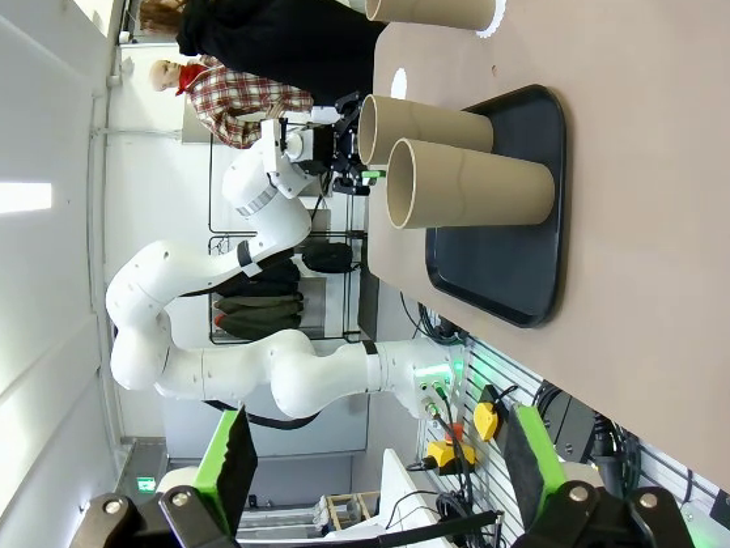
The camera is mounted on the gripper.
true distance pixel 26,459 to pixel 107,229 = 2.37 m.
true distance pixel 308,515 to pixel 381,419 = 1.18 m.
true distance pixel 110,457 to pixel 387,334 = 2.98 m.
